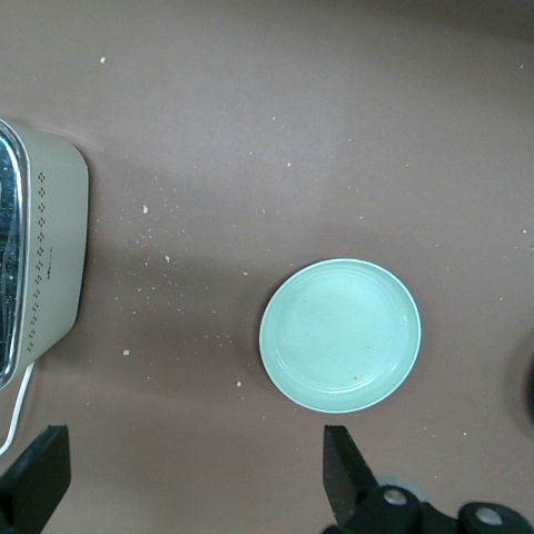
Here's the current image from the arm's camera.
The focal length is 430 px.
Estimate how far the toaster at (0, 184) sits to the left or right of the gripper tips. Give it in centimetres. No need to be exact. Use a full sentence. The off-center distance of the toaster at (0, 184) from the gripper centerline is 17 centimetres to the left.
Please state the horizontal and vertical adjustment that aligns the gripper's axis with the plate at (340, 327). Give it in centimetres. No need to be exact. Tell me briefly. Shift 16 centimetres to the right and 4 centimetres down.
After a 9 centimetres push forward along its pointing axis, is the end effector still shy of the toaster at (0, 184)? Yes
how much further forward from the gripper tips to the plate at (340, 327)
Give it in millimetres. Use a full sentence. The remaining forward travel before the fingers are even with the plate at (340, 327) is 379 millimetres.
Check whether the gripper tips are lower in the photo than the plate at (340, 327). Yes.
